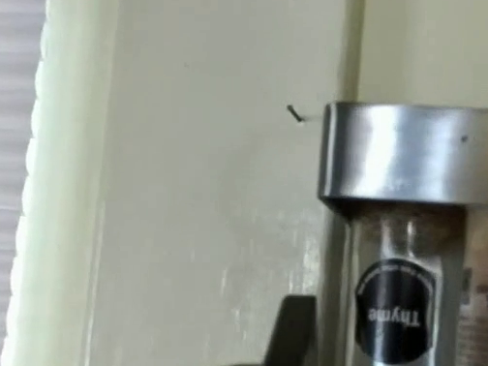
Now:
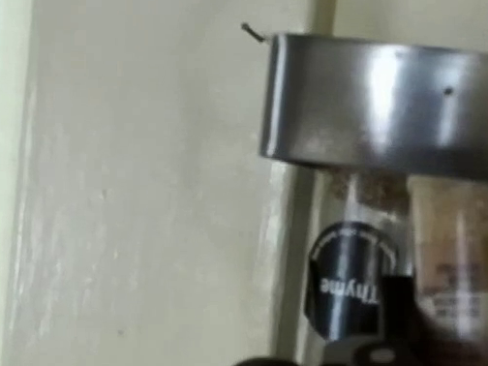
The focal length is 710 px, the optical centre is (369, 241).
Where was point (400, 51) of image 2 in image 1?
[426, 110]
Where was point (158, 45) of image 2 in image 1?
[213, 129]
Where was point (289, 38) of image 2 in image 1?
[338, 105]
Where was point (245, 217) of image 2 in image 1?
[290, 269]
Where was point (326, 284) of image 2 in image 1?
[373, 313]
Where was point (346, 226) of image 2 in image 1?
[385, 263]
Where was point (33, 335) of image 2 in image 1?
out of view
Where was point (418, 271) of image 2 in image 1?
moved
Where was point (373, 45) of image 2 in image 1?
[405, 107]
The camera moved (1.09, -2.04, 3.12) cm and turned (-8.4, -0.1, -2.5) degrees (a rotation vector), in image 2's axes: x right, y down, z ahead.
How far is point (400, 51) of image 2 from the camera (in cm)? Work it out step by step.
In image 1: (426, 110)
Lens distortion: small
Without the rotation = (426, 110) rotated by (8.4, 0.1, 2.5) degrees = (438, 1)
Parallax in y = 1 - 51 = -50 px
Pixels from centre = 1 - 241 = -240 px
Depth = (focal length · move down - pixels from centre · move ahead) / parallax = (710 · (-2.04) - (-240) · 3.12) / (-50) = (-1448.4 - (-748.8)) / (-50) = -699.6 / (-50) = 14.0 cm
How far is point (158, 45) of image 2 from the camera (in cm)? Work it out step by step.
In image 1: (213, 129)
Lens distortion: small
Without the rotation = (213, 129) rotated by (8.4, 0.1, 2.5) degrees = (216, 12)
Parallax in x = 216 - 158 = 58 px
Pixels from centre = 216 - 369 = -153 px
Depth = (focal length · move right - pixels from centre · move ahead) / parallax = (710 · 1.09 - (-153) · 3.12) / 58 = (773.9 - (-477.36)) / 58 = 1251.26 / 58 = 21.6 cm
